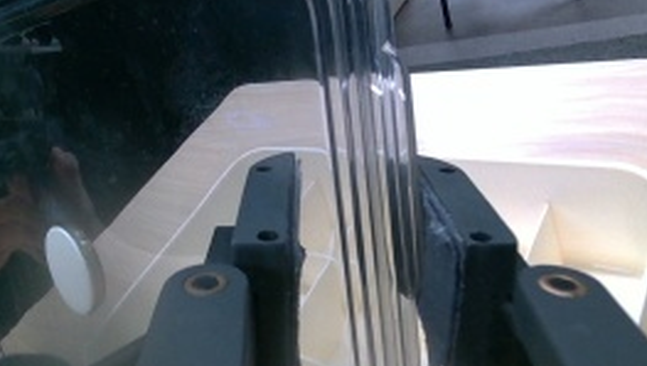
How far does the camera sit from point 72,239? A rough figure will do.
In this image, the depth of point 72,239 is roughly 24 cm.
how far between point 99,168 and point 466,165
A rough figure will do.
The segment joining point 99,168 and point 466,165 has a length of 19 cm.
Depth of point 608,205 from the viewer? A rough figure will do.
The z-distance from the camera to point 608,205 is 27 cm.
State how much farther from the camera point 613,65 is than point 372,232. A rough figure will do.
From the viewpoint, point 613,65 is farther than point 372,232 by approximately 32 cm.
distance camera point 608,128
A rough figure will do.
From the lens, point 608,128 is about 38 cm away.
Need depth of point 466,165 from the camera. A rough figure will do.
The distance from the camera to point 466,165 comes out to 31 cm.
